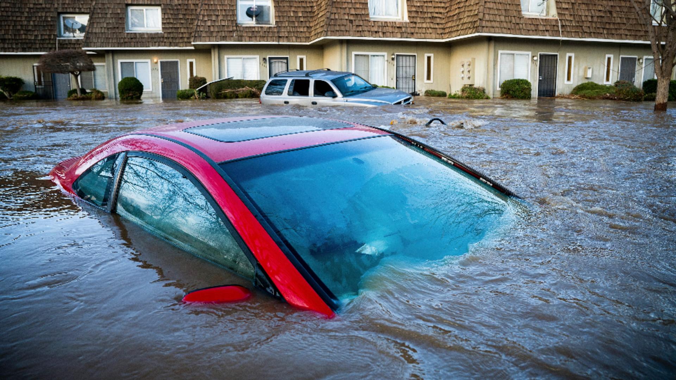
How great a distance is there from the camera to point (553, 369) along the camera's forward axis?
227 centimetres

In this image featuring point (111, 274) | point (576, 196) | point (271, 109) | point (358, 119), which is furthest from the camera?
point (271, 109)

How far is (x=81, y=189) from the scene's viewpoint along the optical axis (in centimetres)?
446

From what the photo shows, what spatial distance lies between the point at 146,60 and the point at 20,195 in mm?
26268

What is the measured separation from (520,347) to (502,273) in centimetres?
77

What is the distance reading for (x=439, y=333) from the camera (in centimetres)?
257

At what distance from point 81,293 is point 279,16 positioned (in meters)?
25.9

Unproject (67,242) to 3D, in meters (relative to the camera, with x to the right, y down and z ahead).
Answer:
(-1.86, 0.37, 3.98)

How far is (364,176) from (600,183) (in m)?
3.80

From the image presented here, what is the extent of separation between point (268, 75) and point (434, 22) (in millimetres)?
8412

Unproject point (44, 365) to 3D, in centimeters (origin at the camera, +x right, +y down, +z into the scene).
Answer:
(-125, 75, 247)

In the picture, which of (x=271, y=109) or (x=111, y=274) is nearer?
(x=111, y=274)

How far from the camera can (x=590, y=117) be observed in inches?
583

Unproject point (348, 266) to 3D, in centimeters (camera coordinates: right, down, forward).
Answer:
(5, 37, 282)

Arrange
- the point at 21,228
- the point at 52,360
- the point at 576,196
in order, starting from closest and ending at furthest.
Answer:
the point at 52,360 < the point at 21,228 < the point at 576,196

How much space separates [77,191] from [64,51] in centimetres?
2661

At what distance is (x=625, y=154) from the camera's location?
8.20 metres

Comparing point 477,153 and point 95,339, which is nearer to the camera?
point 95,339

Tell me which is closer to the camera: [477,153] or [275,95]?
[477,153]

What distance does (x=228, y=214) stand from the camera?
2.82 meters

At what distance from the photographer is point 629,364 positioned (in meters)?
2.30

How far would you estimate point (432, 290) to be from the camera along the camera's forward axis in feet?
9.59

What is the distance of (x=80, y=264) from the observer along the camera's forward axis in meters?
3.59
